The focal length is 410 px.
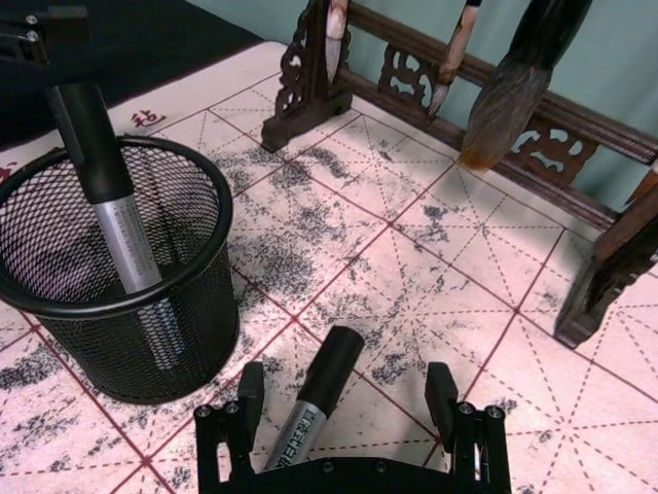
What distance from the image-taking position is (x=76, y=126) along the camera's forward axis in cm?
14.9

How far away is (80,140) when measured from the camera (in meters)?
0.151

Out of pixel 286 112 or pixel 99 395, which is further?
pixel 286 112

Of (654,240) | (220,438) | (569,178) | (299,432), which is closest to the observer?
(220,438)

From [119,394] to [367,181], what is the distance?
0.705ft

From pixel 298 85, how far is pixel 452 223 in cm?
15.5

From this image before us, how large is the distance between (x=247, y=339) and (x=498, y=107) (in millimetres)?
181

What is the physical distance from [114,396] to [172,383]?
0.032 m

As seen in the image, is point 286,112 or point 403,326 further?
point 286,112

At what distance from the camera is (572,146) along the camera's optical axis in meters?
0.225

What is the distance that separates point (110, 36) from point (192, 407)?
39.7 cm

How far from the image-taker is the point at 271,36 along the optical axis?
1.449ft

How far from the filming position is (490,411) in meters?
0.133

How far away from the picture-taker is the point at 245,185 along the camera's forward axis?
0.977 feet

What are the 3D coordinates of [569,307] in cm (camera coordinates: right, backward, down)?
(15.4, -25.5, 3.8)

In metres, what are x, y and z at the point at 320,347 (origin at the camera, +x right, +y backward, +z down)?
(-0.004, -0.225, 0.056)

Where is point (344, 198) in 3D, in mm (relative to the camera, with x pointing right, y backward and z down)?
(14, -300, -36)

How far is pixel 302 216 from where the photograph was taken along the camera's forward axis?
28.4 cm

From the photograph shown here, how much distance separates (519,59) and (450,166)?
0.144 metres

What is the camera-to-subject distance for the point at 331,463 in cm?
10.4

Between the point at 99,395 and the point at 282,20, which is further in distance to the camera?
the point at 282,20

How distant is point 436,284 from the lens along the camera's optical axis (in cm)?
25.8

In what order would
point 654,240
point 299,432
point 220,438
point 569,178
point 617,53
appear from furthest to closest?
point 617,53 > point 569,178 > point 654,240 > point 299,432 > point 220,438
